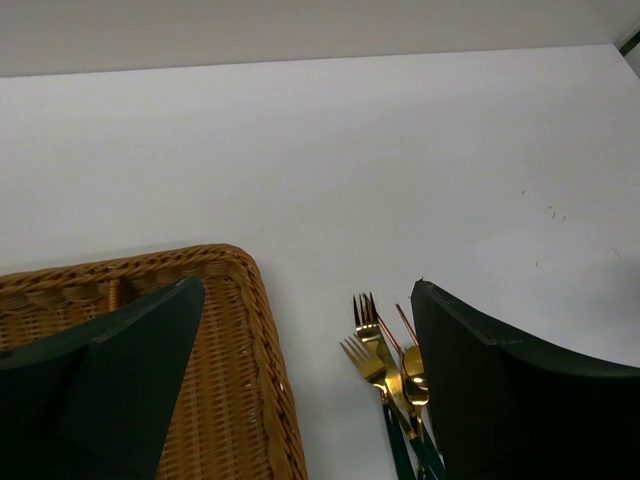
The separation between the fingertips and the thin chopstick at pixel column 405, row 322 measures 29.0 centimeters.
